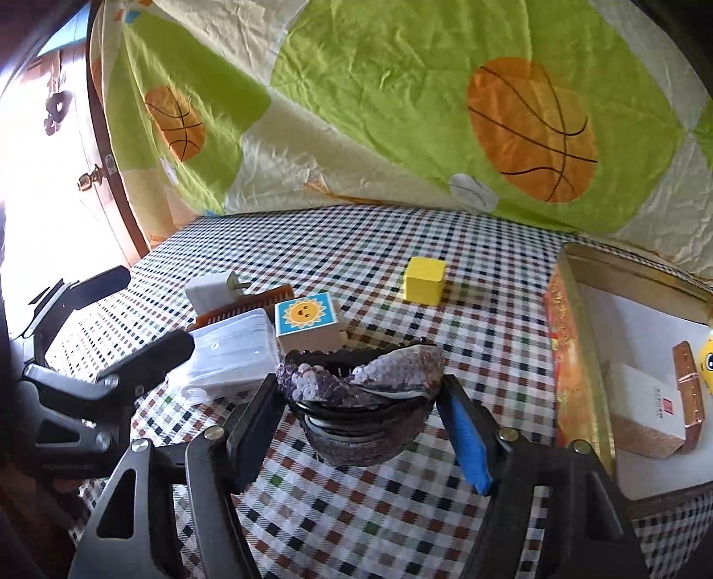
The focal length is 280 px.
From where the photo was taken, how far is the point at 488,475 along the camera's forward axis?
2.30 inches

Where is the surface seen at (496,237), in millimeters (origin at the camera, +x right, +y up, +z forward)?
(153, 77, 272)

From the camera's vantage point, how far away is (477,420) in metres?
0.077

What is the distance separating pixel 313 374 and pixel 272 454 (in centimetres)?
7.3

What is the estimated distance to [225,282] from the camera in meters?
0.203

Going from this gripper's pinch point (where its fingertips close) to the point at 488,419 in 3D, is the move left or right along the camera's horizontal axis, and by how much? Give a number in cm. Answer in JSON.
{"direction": "right", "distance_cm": 4.1}

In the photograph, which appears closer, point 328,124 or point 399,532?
point 399,532

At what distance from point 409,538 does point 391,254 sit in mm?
240

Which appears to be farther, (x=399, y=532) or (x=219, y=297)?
(x=219, y=297)

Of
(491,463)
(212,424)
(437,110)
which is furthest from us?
(437,110)

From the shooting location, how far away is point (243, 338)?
0.536 feet

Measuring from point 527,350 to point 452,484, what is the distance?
0.350ft

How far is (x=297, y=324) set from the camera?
0.164 metres

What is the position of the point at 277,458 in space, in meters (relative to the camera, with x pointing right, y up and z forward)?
(-0.045, -0.083, 0.129)

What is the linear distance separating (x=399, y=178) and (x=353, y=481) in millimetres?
322

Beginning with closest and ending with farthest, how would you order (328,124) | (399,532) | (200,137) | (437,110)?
(399,532) → (437,110) → (328,124) → (200,137)

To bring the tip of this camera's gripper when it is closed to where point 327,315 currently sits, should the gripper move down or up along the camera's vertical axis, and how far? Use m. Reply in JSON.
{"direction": "up", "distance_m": 0.031}

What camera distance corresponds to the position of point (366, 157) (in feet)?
1.001

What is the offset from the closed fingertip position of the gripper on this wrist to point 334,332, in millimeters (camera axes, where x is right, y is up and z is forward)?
(-16, 21, 38)

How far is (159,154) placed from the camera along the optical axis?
0.351m

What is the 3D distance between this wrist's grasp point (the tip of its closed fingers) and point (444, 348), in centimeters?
7.3

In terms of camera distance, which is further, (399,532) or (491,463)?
(399,532)

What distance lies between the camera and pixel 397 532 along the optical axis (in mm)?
95

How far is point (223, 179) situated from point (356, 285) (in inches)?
11.87

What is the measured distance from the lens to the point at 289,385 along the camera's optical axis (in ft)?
0.327

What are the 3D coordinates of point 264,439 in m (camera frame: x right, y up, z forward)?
(-0.033, -0.047, 0.084)

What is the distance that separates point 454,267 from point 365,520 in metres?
0.217
